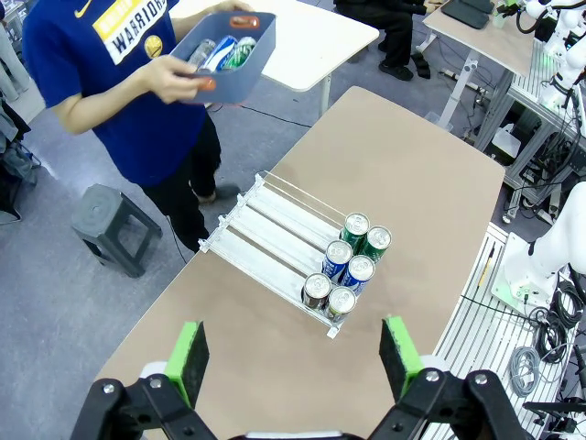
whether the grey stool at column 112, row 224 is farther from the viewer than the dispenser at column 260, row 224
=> yes
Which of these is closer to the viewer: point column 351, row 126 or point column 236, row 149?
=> point column 351, row 126
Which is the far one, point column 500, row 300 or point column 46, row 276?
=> point column 46, row 276
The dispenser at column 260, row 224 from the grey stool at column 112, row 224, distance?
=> 3.1 ft
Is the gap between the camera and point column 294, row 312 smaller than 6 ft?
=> yes
